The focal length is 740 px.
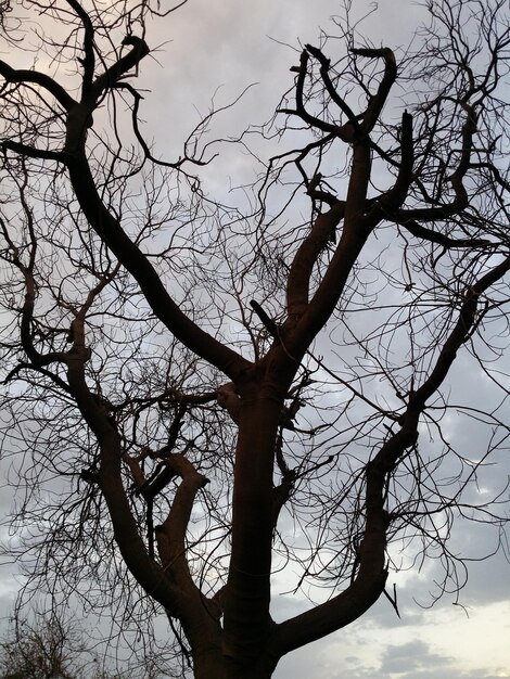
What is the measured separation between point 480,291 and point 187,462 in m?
2.95

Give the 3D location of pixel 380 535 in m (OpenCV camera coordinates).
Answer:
(0.71, 1.12, 4.22)

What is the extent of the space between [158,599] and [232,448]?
5.94 ft

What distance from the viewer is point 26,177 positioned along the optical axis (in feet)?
16.9

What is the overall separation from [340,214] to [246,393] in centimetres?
178

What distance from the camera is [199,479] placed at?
5398 mm

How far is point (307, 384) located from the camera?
5066 mm

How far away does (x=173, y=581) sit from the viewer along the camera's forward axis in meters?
4.64

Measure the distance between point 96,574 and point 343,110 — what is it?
372 centimetres

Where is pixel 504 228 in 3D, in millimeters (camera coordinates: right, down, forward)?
(882, -394, 2627)

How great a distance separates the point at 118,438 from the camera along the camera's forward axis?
16.3ft

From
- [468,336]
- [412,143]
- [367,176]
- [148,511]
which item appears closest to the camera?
[468,336]

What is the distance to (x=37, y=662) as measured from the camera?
45.2 feet

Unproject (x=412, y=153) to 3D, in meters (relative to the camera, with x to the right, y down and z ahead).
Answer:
(0.86, -1.01, 4.02)

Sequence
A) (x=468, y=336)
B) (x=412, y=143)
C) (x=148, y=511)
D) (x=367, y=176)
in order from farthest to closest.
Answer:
(x=148, y=511), (x=367, y=176), (x=412, y=143), (x=468, y=336)

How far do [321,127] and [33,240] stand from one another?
2243 mm

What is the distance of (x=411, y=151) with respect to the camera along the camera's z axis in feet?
13.1

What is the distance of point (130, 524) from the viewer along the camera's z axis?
4.53 meters

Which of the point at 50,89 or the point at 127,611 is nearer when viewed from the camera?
the point at 50,89

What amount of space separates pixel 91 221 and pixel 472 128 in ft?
7.08

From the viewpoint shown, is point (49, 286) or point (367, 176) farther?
point (49, 286)

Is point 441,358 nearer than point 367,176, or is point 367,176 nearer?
point 441,358

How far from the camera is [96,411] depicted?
495cm
